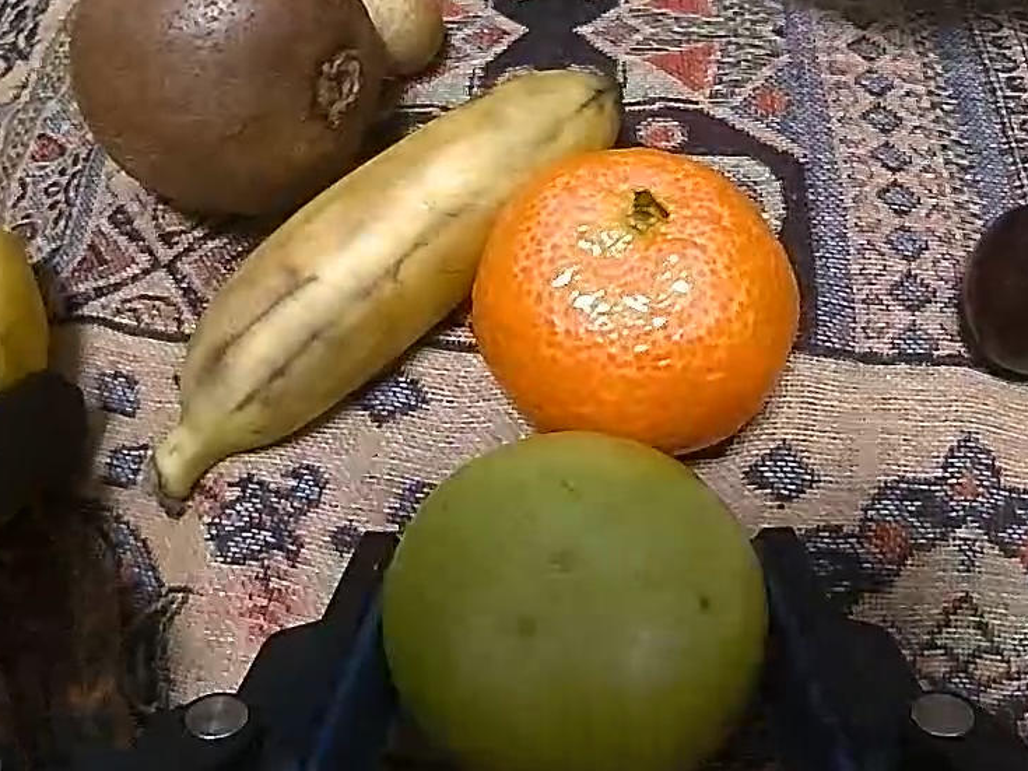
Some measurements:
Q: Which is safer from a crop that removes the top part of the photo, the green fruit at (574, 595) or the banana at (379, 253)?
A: The green fruit.
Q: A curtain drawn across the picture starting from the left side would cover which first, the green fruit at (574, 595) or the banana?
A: The banana.
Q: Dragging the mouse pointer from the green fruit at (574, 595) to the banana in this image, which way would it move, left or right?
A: Left.
